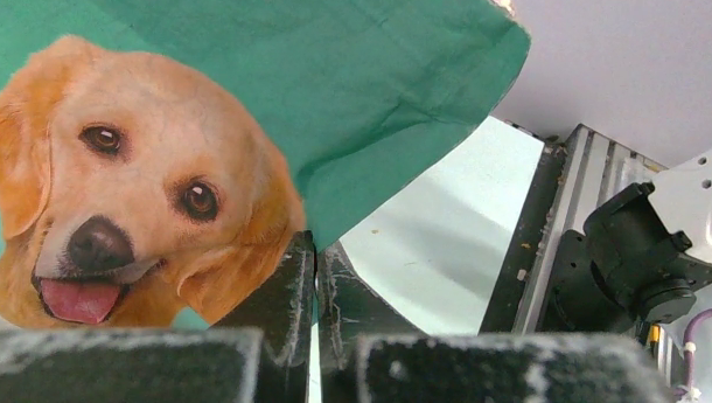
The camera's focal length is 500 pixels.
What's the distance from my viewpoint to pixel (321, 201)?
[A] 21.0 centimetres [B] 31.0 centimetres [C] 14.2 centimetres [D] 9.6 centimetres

C

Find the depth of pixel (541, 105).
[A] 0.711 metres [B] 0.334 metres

A

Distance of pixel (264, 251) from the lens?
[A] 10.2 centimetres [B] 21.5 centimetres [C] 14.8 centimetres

C

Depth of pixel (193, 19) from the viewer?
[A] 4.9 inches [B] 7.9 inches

A

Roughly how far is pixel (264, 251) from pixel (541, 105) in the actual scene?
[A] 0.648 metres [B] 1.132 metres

A

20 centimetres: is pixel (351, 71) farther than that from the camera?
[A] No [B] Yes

A

